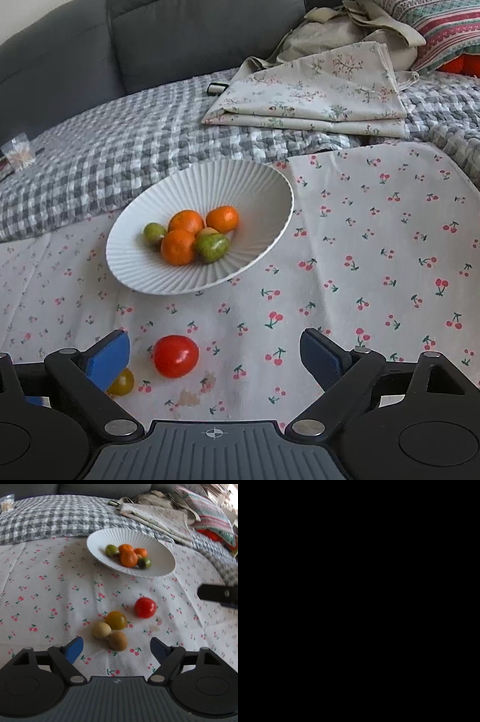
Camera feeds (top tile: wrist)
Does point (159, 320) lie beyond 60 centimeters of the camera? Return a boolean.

False

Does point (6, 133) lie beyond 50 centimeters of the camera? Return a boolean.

True

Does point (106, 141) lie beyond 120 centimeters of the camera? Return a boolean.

False

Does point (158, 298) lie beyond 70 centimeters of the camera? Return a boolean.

False

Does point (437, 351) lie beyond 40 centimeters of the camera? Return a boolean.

False

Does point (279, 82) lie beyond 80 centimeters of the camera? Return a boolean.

False

